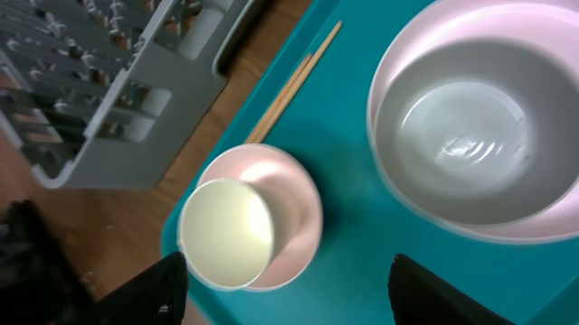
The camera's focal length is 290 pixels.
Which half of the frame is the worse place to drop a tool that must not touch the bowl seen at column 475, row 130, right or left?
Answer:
right
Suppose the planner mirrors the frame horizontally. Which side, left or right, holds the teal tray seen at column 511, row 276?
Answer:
left
